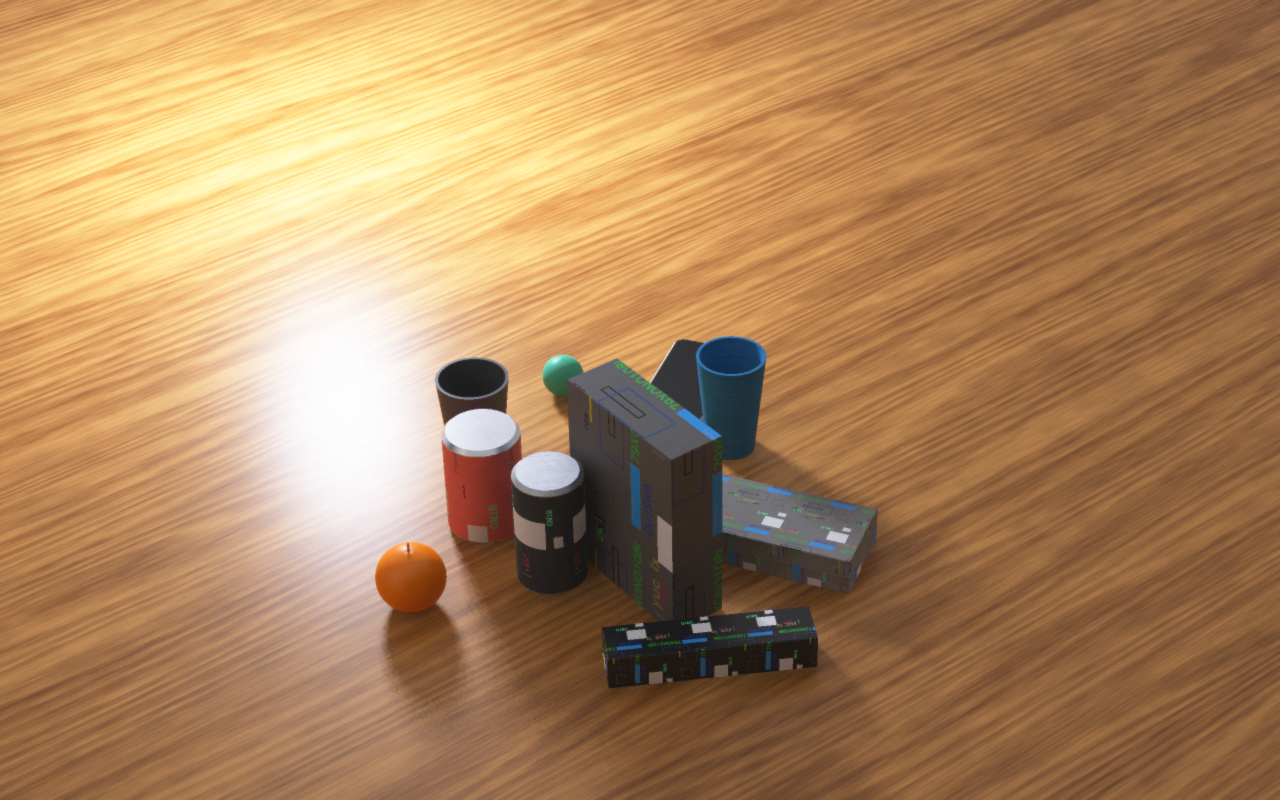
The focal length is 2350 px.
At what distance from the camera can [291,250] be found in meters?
2.673

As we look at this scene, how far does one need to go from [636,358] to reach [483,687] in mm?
526

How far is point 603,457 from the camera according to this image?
6.919 feet

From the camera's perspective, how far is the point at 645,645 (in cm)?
206.0

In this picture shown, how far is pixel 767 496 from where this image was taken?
2225mm

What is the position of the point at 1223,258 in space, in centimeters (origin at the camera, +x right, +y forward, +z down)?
(65.1, 262.6, -15.8)

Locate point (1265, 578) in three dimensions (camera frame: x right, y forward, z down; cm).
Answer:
(57.7, 217.4, 16.5)

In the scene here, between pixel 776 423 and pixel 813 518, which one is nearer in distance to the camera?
pixel 813 518

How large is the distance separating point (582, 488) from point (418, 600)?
0.179 metres

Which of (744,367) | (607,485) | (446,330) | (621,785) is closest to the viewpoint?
(621,785)

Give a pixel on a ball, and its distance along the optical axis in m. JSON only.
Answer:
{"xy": [560, 373], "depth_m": 2.402}

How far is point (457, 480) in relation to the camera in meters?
2.195

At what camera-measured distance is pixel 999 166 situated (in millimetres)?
2801

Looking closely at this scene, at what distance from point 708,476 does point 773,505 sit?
17.8cm

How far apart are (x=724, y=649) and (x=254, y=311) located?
77.9cm

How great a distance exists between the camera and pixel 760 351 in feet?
7.556

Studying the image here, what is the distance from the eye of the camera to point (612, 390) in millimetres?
2096

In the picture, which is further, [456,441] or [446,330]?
[446,330]
